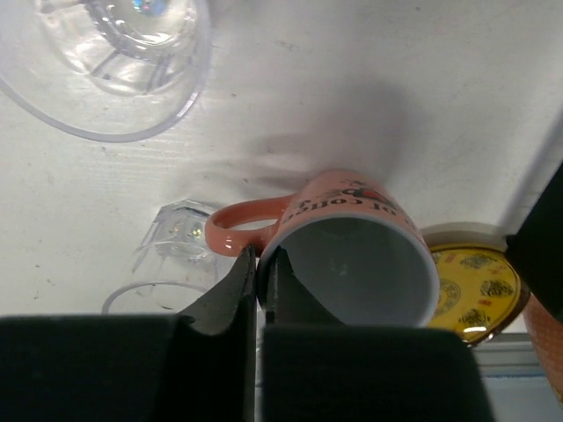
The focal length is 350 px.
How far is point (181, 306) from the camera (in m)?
0.27
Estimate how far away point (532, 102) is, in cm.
18.4
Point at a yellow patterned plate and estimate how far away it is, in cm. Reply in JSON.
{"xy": [484, 294], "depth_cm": 28.0}
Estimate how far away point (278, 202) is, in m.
0.19
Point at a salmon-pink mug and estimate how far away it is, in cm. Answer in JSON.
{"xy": [358, 254], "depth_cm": 18.3}
